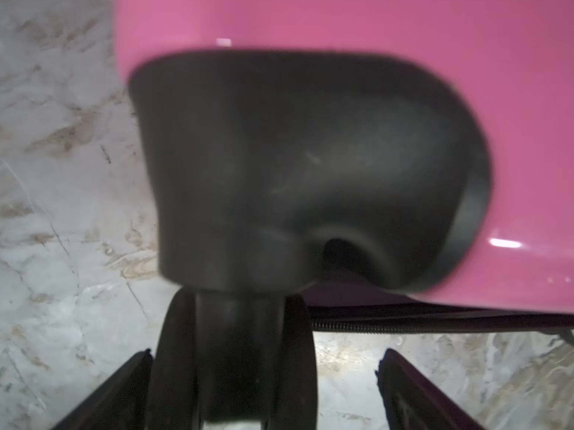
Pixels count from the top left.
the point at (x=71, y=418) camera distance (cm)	6
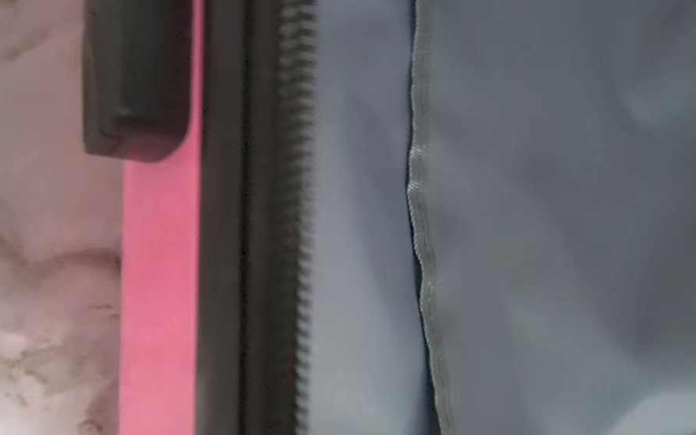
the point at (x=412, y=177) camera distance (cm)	23
